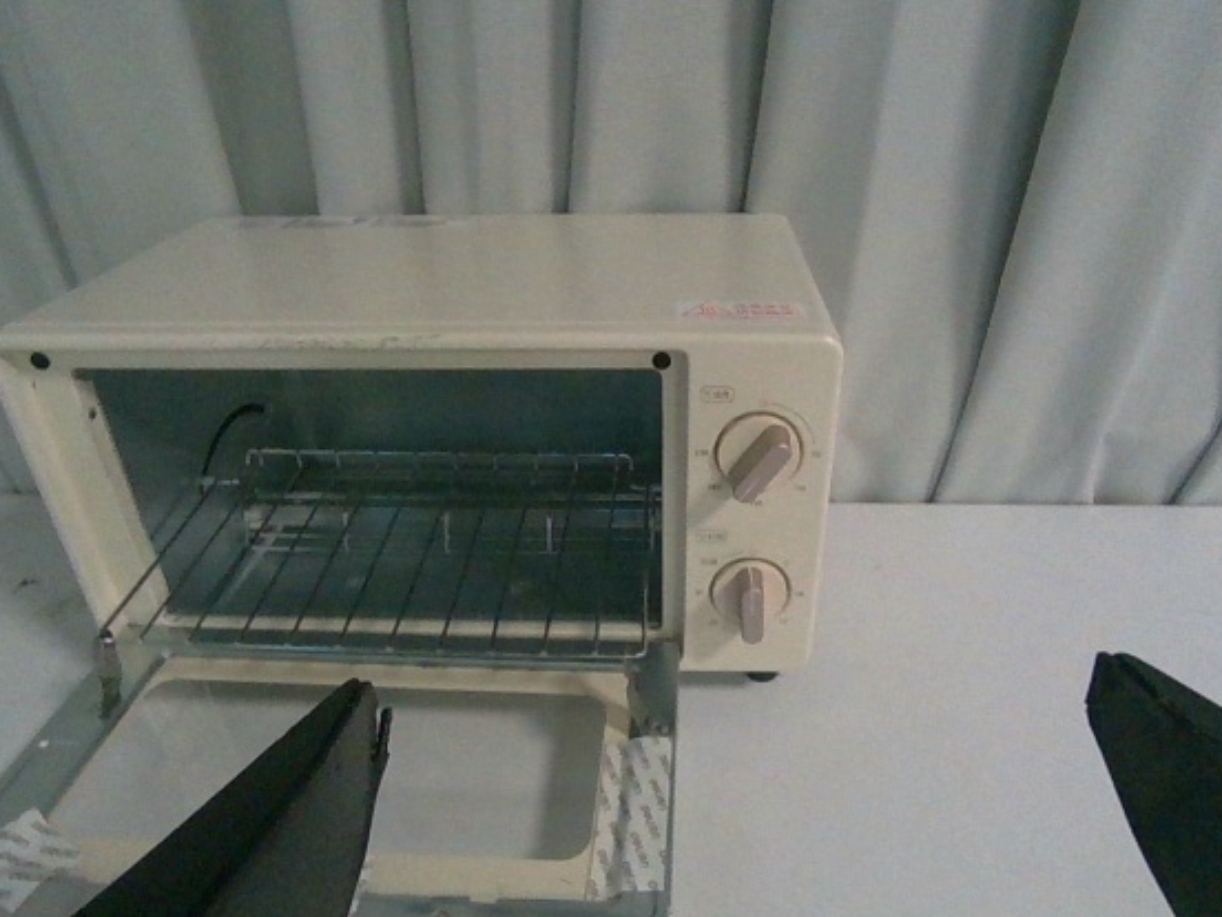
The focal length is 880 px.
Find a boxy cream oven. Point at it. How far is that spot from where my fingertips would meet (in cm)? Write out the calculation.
Where the fingertips would meet: at (697, 687), depth ≈ 10.0 cm
Boxy cream oven: at (490, 468), depth ≈ 57.2 cm
Ahead = object depth − fingertip depth = 57.2 − 10.0 = 47.2 cm
Right of the fingertips ≈ -9.7 cm
Down from the fingertips ≈ -3.6 cm
Total distance = √(ahead² + right² + down²) = √(47.2² + (-9.7)² + (-3.6)²) = 48.3 cm
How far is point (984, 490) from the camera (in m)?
0.636
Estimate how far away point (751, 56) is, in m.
0.483
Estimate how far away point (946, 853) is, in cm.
39.2
